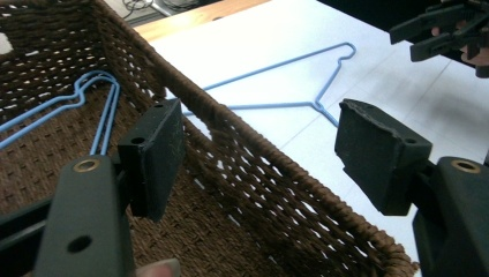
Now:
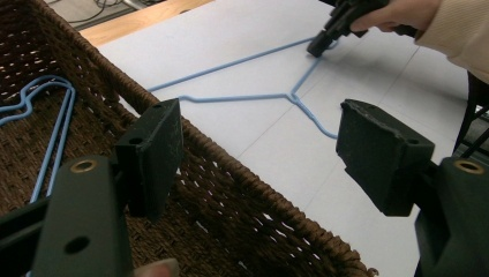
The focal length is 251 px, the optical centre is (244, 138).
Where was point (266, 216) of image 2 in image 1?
[311, 209]
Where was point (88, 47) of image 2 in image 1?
[147, 47]
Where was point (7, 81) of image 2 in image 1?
[63, 73]
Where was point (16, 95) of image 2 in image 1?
[68, 86]
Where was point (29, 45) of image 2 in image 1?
[85, 42]
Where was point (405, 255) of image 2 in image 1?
hidden
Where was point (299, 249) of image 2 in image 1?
[341, 242]
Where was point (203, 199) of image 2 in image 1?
[244, 192]
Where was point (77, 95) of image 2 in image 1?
[121, 90]
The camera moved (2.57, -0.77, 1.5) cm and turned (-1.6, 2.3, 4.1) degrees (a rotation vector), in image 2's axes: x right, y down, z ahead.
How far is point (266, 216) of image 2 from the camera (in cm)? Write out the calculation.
Match in image 1: (311, 209)
Lens distortion: small
With the camera's turn undone = (311, 209) rotated by (1.6, -2.3, -4.1) degrees = (304, 196)
Parallax in x = 304 − 266 = 38 px
Pixels from centre = 304 − 244 = 60 px
Depth = (focal length × move right − pixels from centre × move ahead) ÷ parallax = (251 × 2.57 − 60 × 1.5) ÷ 38 = (645.07 − 90) ÷ 38 = 555.07 ÷ 38 = 14.6 cm
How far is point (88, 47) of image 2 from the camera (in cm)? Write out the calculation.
Match in image 1: (147, 47)
Lens distortion: small
With the camera's turn undone = (147, 47) rotated by (1.6, -2.3, -4.1) degrees = (127, 45)
Parallax in x = 127 − 88 = 39 px
Pixels from centre = 127 − 244 = -117 px
Depth = (focal length × move right − pixels from centre × move ahead) ÷ parallax = (251 × 2.57 − (-117) × 1.5) ÷ 39 = (645.07 − (-175.5)) ÷ 39 = 820.57 ÷ 39 = 21.0 cm
